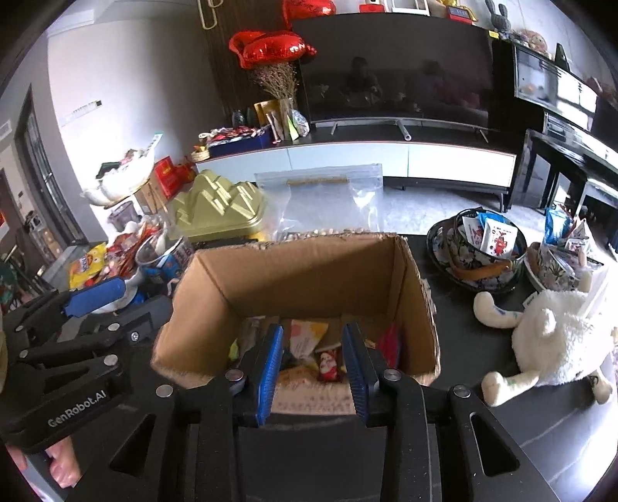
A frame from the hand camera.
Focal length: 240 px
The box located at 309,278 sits 28 centimeters from the camera.
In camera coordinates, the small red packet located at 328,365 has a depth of 28 centimeters.
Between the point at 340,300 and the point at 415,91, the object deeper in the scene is the point at 415,91.
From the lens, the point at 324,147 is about 112 centimeters away.
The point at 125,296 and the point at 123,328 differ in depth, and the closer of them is the point at 123,328.
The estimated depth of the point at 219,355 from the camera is 28 centimeters.
